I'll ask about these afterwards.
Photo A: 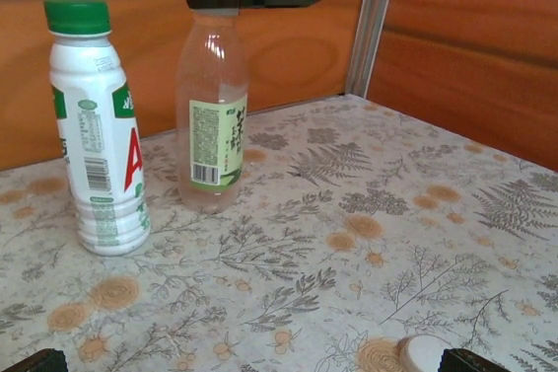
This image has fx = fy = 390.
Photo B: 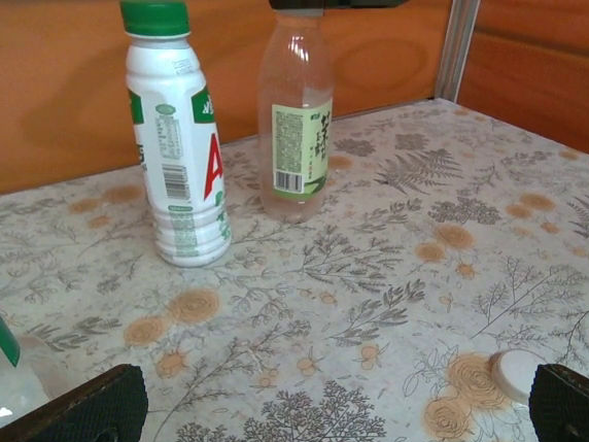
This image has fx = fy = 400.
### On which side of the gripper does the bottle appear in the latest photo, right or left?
left

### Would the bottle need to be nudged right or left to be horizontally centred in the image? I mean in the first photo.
right

